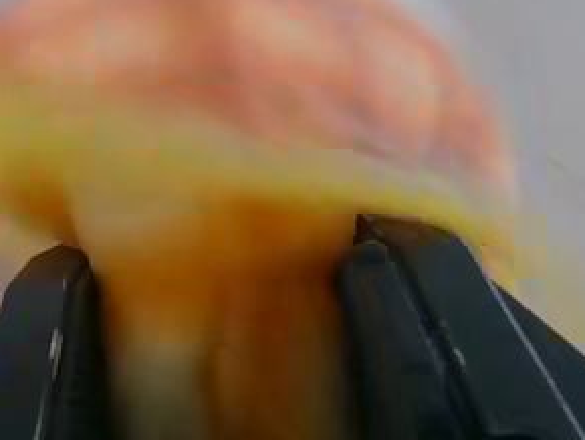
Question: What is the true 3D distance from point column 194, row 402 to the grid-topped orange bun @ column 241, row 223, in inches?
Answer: It comes to 0.7 inches.

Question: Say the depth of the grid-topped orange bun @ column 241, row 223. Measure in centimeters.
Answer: I'd say 7.7 centimeters.

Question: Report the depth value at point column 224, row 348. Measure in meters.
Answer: I'd say 0.075 meters.

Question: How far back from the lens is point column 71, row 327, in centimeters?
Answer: About 7.0 centimeters.

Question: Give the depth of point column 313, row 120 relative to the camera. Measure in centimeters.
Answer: Looks like 8.5 centimeters.

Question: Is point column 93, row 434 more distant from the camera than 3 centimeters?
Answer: yes

